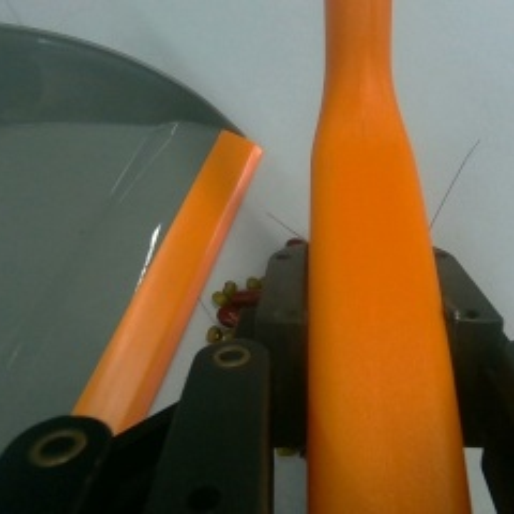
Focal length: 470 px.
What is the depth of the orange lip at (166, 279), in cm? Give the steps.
Real span ~ 1.8 cm
Edge pixels: (148, 270), (198, 295)
Apparent span = sqrt((198 - 148)**2 + (295 - 270)**2) = 56 px
Distance = focal length * real span / apparent span = 470 * 1.8 / 56 = 15.1 cm
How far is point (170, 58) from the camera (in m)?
0.203
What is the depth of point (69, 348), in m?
0.136
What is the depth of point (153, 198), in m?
0.166
